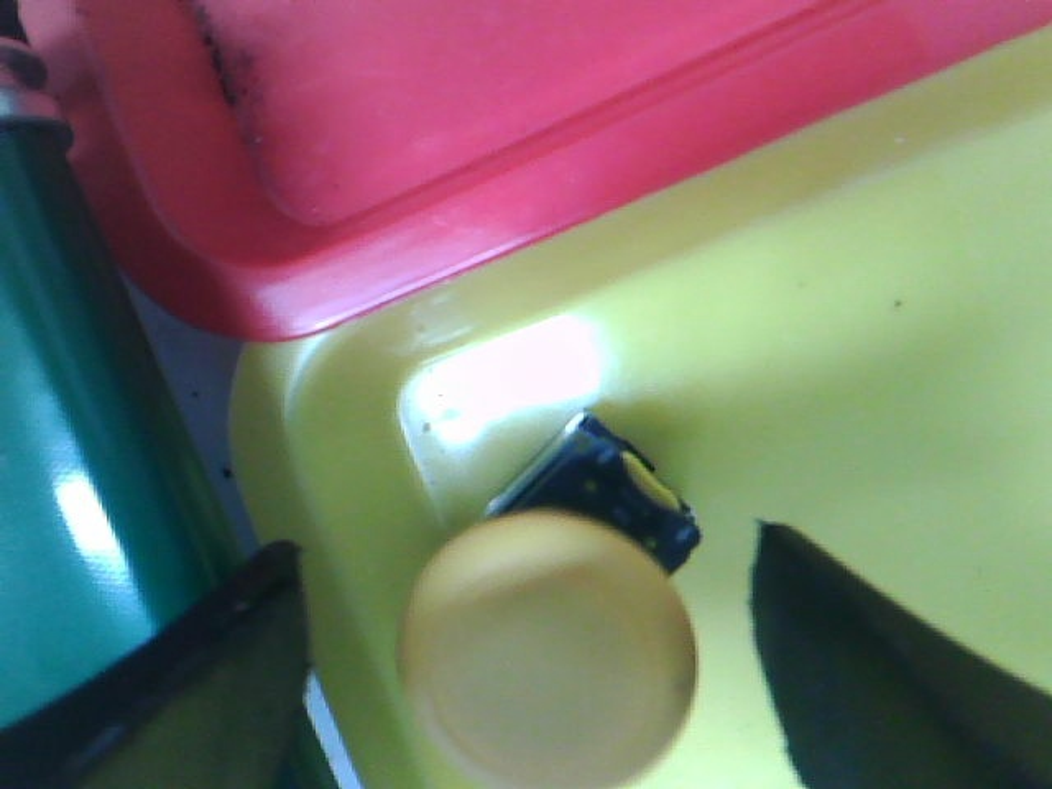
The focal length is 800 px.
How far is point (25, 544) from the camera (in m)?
0.119
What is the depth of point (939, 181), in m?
0.158
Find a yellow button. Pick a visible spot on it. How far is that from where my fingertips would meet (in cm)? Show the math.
Where the fingertips would meet: at (535, 595), depth ≈ 11.7 cm
Yellow button: at (553, 641), depth ≈ 10.0 cm
Forward = object depth - fingertip depth = 10.0 - 11.7 = -1.7 cm
Right of the fingertips ≈ 0.2 cm
Down from the fingertips ≈ 0.1 cm
Total distance = sqrt(forward^2 + right^2 + down^2) = sqrt((-1.7)^2 + 0.2^2 + 0.1^2) = 1.7 cm
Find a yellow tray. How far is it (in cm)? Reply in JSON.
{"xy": [853, 329], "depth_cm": 16.4}
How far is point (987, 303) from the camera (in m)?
0.160
